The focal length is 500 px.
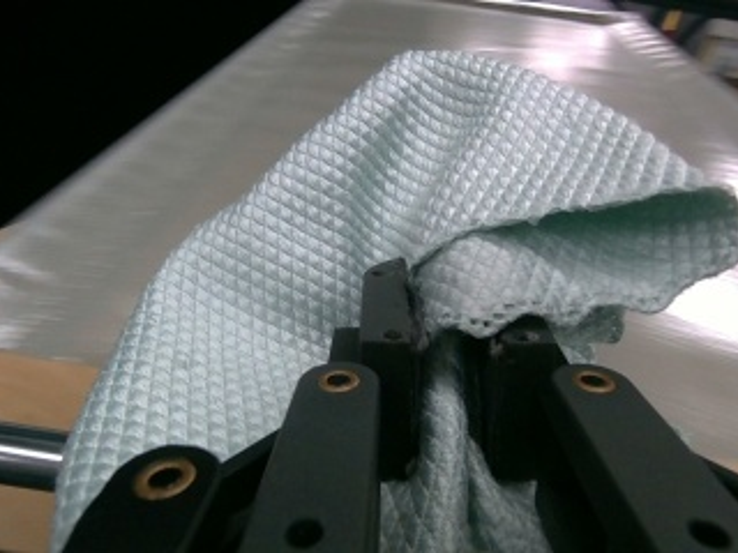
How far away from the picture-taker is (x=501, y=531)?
0.072 meters

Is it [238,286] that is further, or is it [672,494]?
[238,286]

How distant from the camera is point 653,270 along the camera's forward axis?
0.274 ft

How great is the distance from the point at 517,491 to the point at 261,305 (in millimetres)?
56

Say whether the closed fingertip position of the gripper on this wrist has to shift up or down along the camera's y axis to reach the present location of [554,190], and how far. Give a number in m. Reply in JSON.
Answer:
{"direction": "up", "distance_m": 0.021}

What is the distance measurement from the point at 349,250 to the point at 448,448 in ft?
0.134

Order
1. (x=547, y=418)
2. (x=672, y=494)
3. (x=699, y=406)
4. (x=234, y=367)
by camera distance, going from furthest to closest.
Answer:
(x=699, y=406) → (x=234, y=367) → (x=547, y=418) → (x=672, y=494)

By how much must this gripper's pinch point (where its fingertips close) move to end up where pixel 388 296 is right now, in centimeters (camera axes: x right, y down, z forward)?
(-1.2, -0.3, -3.1)

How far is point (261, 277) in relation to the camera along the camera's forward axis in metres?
0.098

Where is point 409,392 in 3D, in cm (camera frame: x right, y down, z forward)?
(0.6, 1.7, 7.2)

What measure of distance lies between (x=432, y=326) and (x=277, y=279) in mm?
33

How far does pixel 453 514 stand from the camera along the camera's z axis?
0.235 feet

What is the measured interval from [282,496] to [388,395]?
0.082ft

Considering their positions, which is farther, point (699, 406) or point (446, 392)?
point (699, 406)

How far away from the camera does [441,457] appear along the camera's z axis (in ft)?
0.244

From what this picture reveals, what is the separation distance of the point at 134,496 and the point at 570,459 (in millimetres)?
49

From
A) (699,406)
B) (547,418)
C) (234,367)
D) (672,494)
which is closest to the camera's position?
(672,494)

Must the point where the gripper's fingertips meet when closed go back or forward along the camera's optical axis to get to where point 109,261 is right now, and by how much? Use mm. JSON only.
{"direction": "forward", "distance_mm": 328}

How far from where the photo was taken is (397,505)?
0.245 feet

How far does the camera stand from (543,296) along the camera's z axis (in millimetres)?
80

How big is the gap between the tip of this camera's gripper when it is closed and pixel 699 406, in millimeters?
321

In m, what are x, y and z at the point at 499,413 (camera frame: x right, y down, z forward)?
(0.019, 0.020, 0.072)

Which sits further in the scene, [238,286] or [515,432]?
[238,286]

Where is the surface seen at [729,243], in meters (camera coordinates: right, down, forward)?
(0.062, -0.006, 0.082)

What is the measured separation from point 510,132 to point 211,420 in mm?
72

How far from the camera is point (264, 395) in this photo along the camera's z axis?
0.091m

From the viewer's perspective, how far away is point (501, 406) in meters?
0.072
